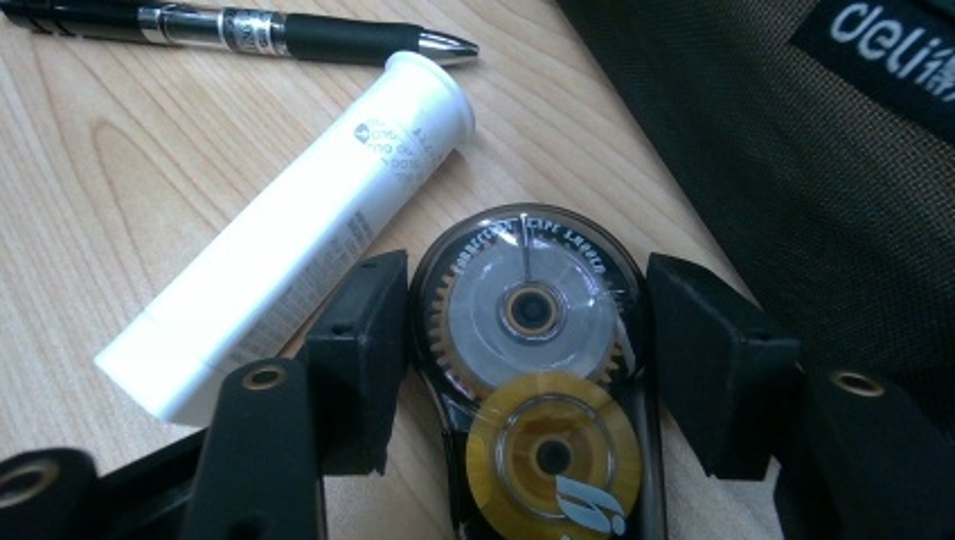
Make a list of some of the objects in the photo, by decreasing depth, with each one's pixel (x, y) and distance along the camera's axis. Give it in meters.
- black pen: [302, 37], 0.137 m
- white plastic tube: [260, 280], 0.094 m

